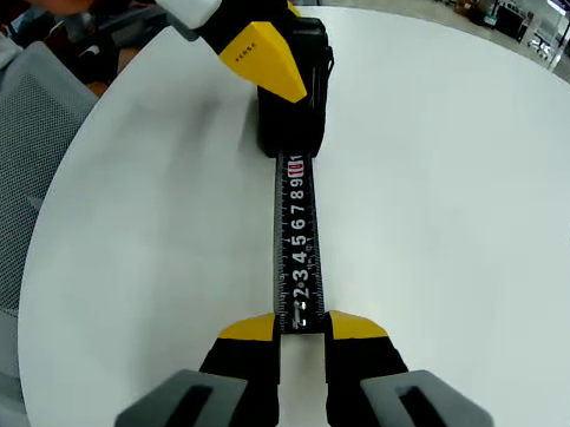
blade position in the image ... (300, 242)
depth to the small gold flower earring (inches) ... not in this picture
